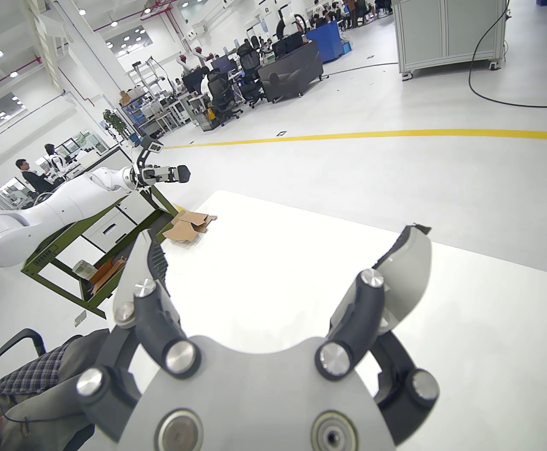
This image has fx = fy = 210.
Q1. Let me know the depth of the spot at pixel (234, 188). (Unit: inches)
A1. 83.5 in

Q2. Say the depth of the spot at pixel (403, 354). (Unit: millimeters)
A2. 68 mm

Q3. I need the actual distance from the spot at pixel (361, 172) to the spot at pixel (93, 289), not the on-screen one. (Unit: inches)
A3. 70.3 in

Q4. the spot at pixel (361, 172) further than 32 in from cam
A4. yes

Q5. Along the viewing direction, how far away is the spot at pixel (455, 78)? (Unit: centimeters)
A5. 194.7 cm

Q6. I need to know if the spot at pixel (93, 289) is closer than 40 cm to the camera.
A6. no

